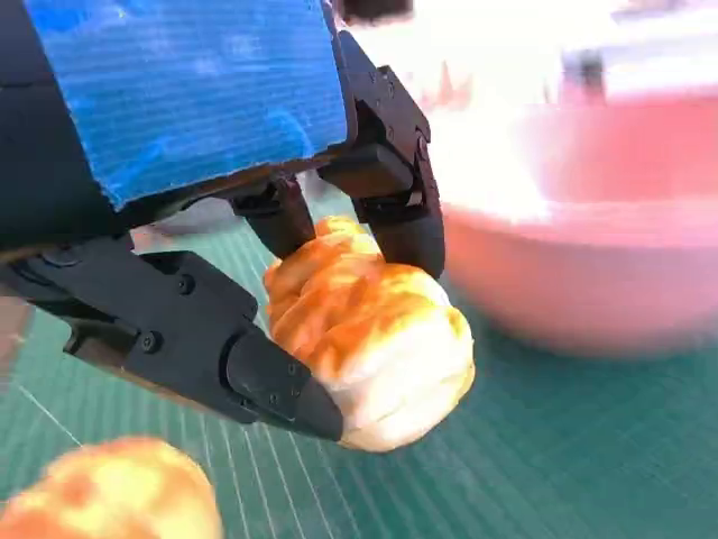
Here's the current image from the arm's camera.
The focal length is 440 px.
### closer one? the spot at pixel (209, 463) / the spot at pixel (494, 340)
The spot at pixel (209, 463).

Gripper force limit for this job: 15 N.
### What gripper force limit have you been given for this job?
The gripper force limit is 15 N.

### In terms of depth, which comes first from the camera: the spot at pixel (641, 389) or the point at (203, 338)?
The point at (203, 338).

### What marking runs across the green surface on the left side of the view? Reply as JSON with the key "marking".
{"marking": "thin pale lines"}

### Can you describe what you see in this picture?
A black gripper is holding a golden-brown, bread-like item above a green lined surface, with a similar item at the lower left and a large pink bowl-like container on the right.

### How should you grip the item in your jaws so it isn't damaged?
Gently, without squeezing hard.

